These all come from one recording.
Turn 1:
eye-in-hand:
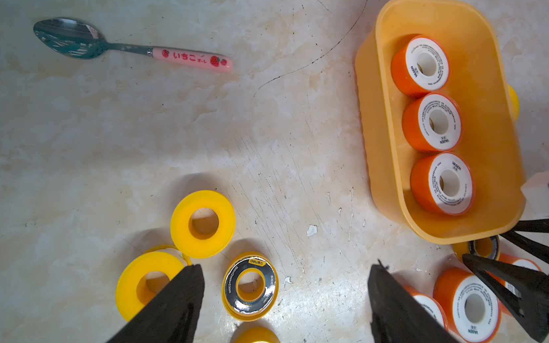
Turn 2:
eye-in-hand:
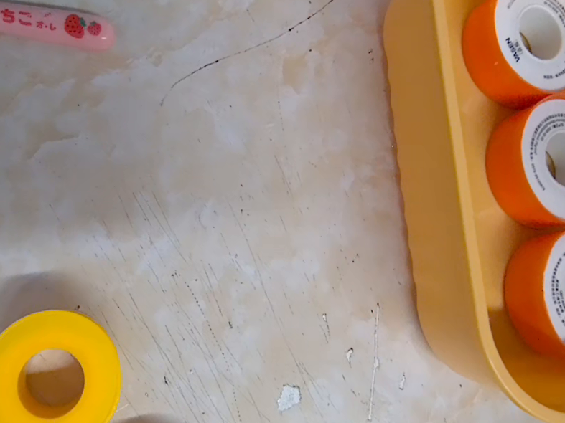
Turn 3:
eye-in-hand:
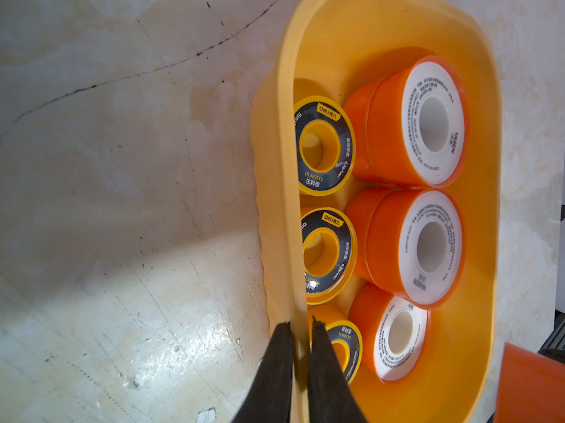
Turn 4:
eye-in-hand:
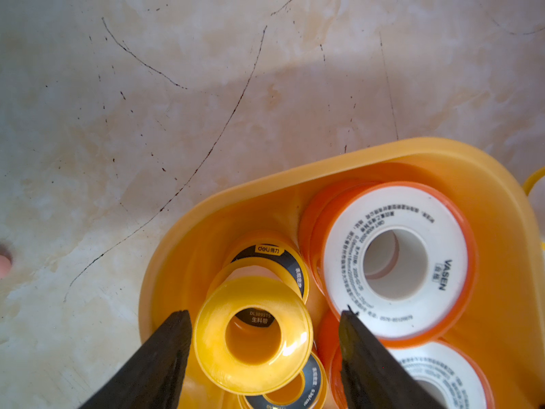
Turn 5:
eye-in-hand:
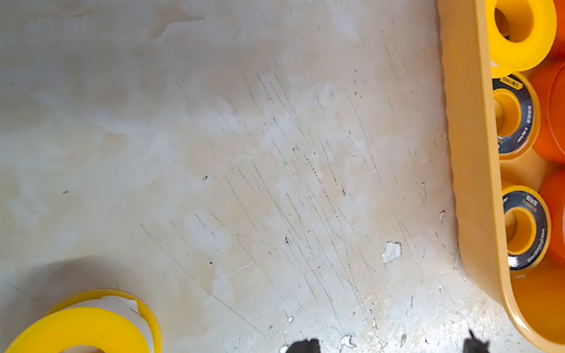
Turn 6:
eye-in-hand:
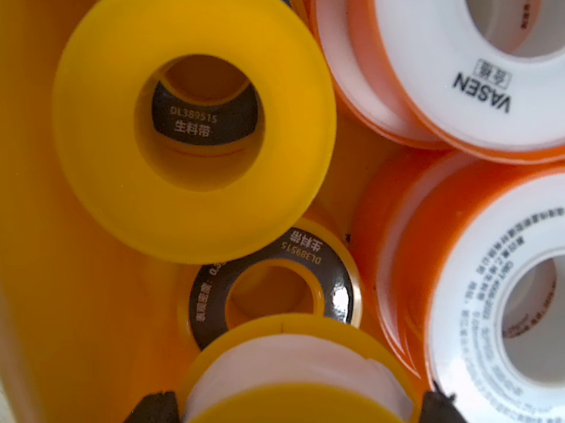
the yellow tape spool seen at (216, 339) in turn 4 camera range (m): 0.102
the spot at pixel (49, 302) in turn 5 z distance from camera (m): 0.219
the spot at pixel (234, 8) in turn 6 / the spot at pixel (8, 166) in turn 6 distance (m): 0.049
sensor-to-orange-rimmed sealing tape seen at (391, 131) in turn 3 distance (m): 0.127
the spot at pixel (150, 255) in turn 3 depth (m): 0.120
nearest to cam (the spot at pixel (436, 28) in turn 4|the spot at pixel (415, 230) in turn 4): spot at pixel (415, 230) in turn 4
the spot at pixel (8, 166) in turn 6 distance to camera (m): 0.077
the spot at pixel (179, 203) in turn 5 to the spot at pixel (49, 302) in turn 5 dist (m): 0.068
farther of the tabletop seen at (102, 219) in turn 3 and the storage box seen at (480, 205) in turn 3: storage box
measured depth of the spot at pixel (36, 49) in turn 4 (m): 0.123
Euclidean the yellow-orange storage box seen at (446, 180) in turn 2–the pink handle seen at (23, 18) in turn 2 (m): 0.210
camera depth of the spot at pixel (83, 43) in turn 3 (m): 0.099
